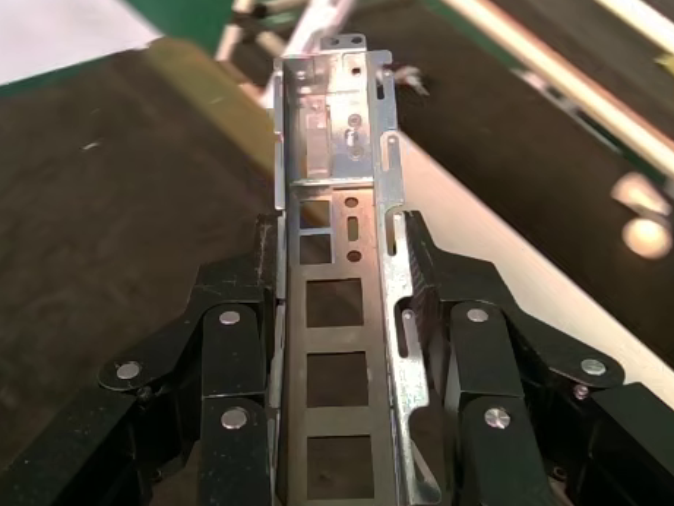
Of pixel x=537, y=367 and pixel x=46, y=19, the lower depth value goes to pixel x=537, y=367.
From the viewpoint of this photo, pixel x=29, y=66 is 515 mm away.
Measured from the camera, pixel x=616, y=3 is 782 mm away.
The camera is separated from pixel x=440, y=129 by 1207 mm.
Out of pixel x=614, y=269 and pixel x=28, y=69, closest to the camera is pixel x=28, y=69.
